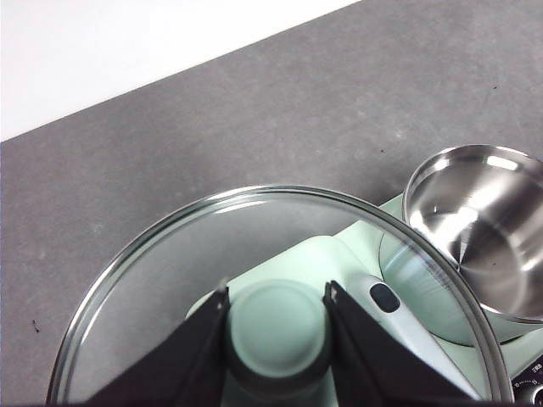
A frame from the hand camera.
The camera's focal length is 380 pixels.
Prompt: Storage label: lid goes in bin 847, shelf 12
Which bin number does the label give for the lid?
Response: The label says the lid goes in bin 847.

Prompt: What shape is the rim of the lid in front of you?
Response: Round

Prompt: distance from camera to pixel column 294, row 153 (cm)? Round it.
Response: It's 52cm away.

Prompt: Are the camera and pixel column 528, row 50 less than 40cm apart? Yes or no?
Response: no

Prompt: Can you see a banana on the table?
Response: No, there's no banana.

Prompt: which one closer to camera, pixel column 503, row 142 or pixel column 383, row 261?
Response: It's pixel column 383, row 261.

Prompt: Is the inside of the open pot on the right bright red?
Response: No, the inside of that pot is shiny silver metal.

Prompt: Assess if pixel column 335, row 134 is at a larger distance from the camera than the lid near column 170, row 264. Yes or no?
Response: yes

